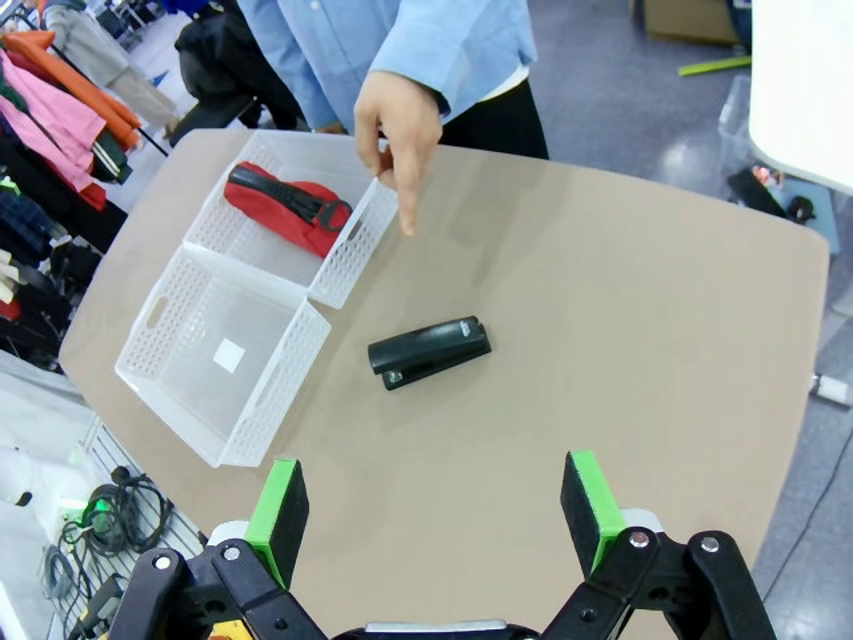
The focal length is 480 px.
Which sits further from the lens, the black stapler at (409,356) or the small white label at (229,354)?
It's the small white label.

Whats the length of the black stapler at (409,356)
About 11.3 cm, I think.

